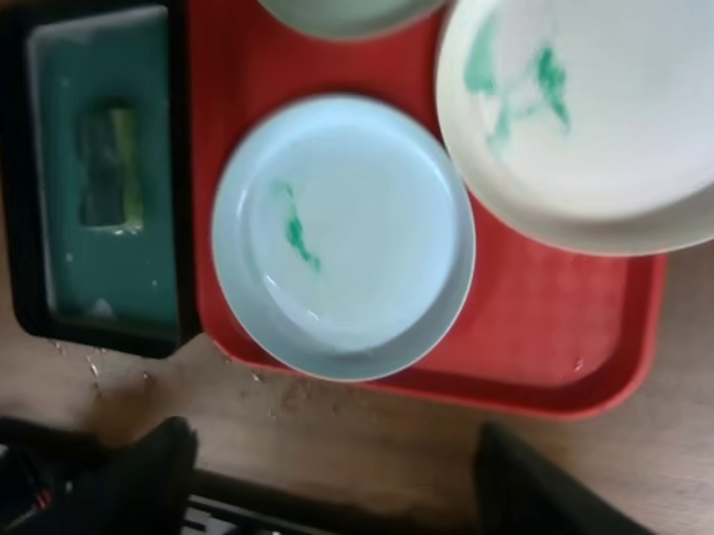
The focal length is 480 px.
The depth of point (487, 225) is 305 mm.
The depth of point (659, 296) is 268 mm.
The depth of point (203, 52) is 339 mm.
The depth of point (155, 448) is 76 mm.
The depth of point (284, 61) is 335 mm.
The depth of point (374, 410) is 350 mm.
